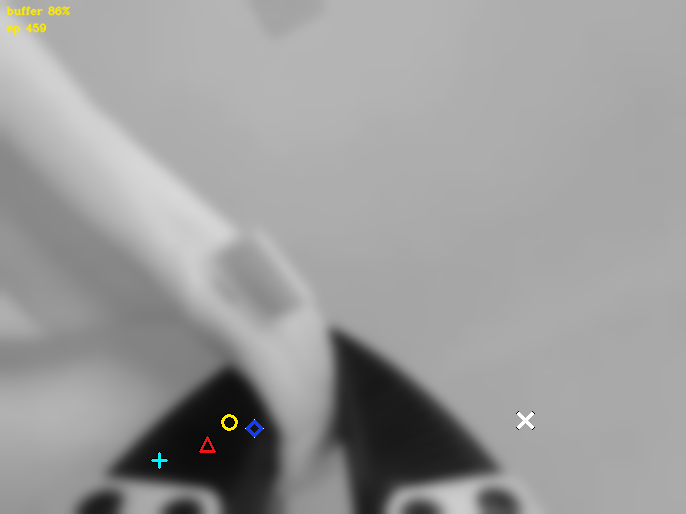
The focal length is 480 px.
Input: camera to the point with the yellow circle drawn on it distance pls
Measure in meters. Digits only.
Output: 0.093
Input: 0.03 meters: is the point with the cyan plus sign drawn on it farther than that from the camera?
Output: yes
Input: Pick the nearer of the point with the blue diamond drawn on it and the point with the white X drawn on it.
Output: point with the blue diamond drawn on it
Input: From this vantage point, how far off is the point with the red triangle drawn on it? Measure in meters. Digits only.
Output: 0.087
